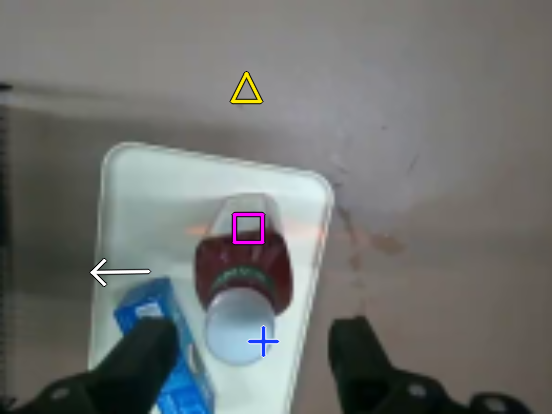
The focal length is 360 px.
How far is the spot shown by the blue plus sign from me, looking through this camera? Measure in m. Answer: 0.196
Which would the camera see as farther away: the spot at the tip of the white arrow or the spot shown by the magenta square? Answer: spot at the tip of the white arrow
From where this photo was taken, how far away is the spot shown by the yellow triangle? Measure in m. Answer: 0.403
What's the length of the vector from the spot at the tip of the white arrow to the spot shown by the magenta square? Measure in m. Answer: 0.268
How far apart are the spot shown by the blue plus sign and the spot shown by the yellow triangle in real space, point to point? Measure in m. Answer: 0.293
